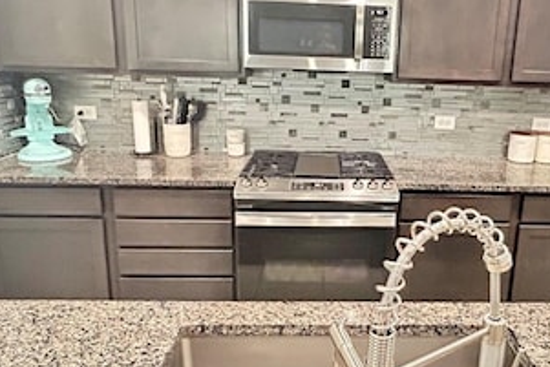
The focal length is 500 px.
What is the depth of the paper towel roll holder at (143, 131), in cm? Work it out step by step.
Opposite edges: (141, 99), (145, 155)
Real span ≈ 29.4 cm
Span in the image = sqrt((145 - 141)^2 + (155 - 99)^2) = 56 px
Depth = focal length * real span / span in the image = 500 * 29.4 / 56 = 262.5 cm
